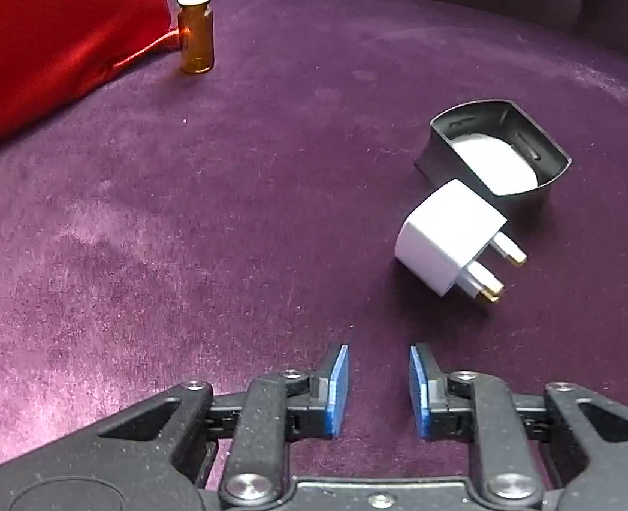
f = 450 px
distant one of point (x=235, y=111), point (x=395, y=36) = point (x=395, y=36)
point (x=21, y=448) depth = 13.9 centimeters
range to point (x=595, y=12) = 36.4 centimeters
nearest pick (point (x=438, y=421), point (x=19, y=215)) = point (x=438, y=421)
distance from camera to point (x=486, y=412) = 8.1 centimeters
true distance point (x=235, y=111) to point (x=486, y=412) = 21.0 centimeters
